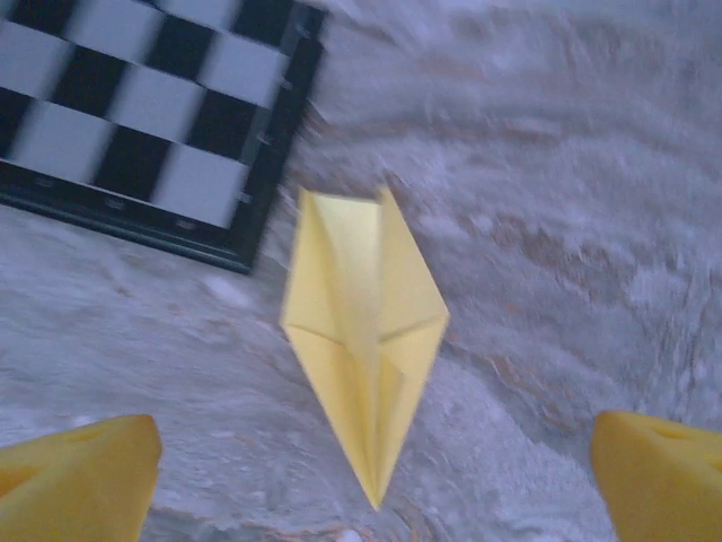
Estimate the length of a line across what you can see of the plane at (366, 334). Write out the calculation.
Physical span ≈ 10.4 cm
Edges: (302, 366), (443, 297)
Span in pixels = √((443 - 302)² + (366 - 297)²) = 157 px
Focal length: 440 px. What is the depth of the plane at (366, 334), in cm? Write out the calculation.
Distance = focal length × physical span / span in pixels = 440 × 10.4 / 157 = 29.1 cm
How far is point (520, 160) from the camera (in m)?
0.340
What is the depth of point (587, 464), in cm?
30.8
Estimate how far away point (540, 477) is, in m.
0.302
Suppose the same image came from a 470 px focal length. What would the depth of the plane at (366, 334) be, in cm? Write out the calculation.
Distance = focal length × physical span / span in pixels = 470 × 10.4 / 157 = 31.1 cm
